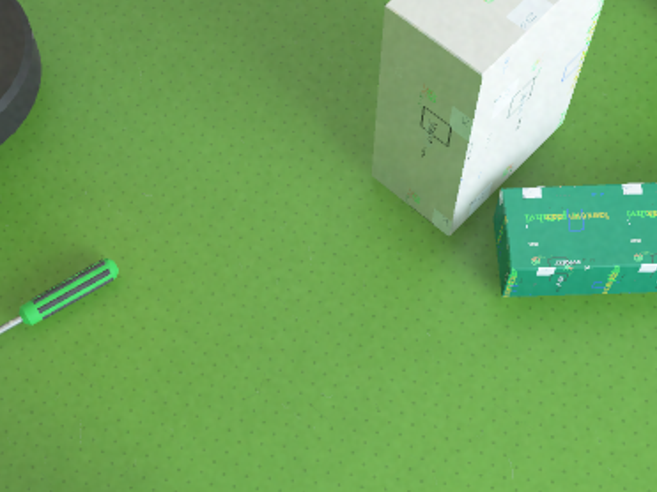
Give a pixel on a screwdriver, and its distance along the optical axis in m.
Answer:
(30, 312), 0.687 m

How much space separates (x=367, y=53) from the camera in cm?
77.7

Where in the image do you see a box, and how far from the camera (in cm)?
(487,52), 57.9 cm

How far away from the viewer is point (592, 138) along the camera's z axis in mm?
751

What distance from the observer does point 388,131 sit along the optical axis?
2.237ft

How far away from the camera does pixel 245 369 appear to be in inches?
27.04

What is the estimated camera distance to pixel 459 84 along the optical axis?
1.946ft

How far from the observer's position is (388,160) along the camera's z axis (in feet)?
2.320
